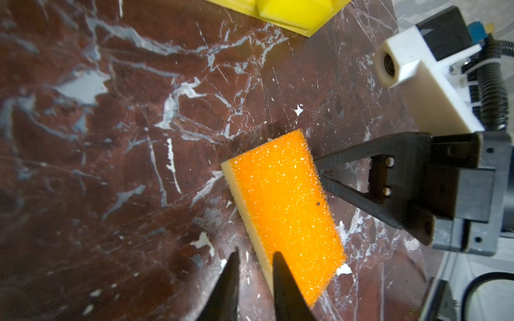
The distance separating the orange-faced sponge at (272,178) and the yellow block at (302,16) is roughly 14.6 centimeters.
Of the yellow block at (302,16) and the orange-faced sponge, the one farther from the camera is the yellow block.
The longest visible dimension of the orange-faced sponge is 10.7 centimeters.
